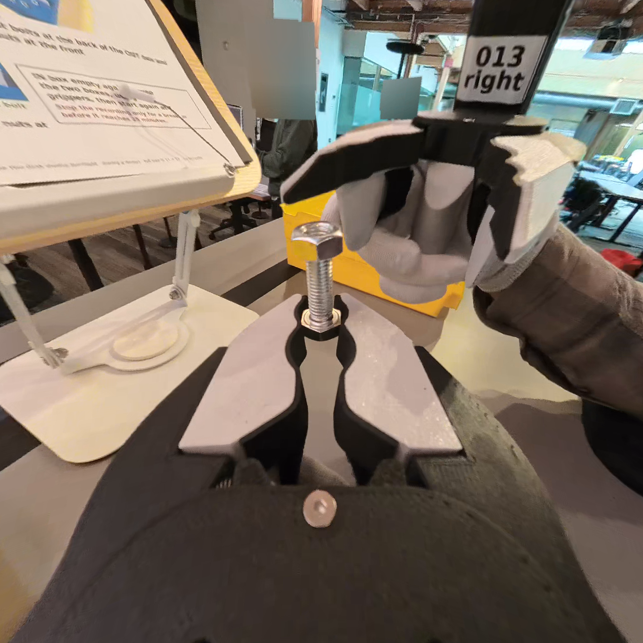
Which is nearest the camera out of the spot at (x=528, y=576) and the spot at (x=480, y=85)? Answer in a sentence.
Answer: The nearer one is the spot at (x=528, y=576).
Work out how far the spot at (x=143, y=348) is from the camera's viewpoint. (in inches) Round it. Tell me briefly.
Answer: Depth: 11 inches.
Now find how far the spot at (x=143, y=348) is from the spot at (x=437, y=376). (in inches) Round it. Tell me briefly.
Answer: About 12 inches, straight-line.
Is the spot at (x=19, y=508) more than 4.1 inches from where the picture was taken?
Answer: Yes
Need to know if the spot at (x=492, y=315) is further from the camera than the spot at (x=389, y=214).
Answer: Yes
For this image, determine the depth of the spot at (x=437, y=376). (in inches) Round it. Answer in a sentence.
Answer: Its depth is about 3 inches.
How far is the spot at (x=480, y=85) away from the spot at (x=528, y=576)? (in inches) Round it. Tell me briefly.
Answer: About 9 inches apart.
